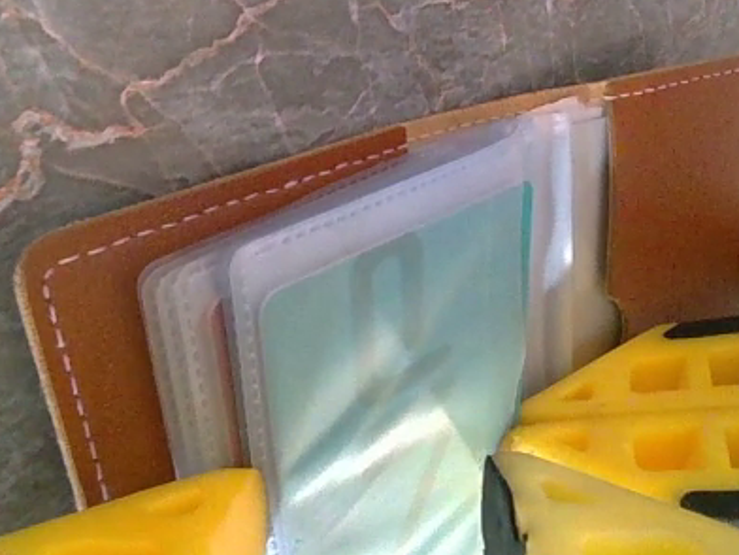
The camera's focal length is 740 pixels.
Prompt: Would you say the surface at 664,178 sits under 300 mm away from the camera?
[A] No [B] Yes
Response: B

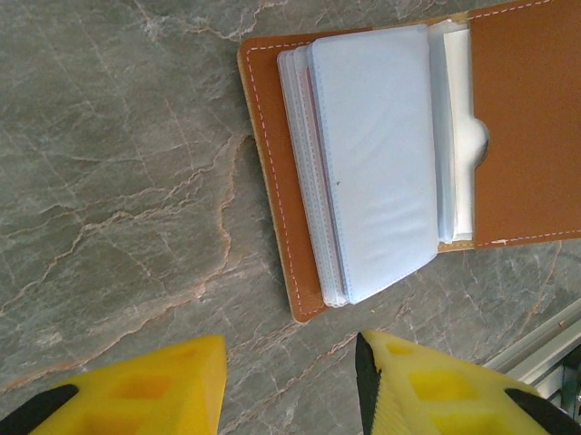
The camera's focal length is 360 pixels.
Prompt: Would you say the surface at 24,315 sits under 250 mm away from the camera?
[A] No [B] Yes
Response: B

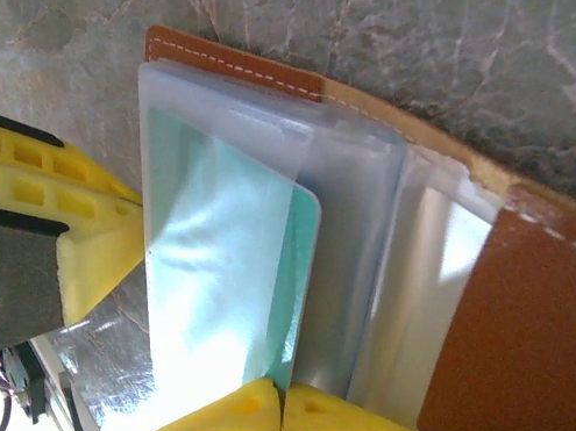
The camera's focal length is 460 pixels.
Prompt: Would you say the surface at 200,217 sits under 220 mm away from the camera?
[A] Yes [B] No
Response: A

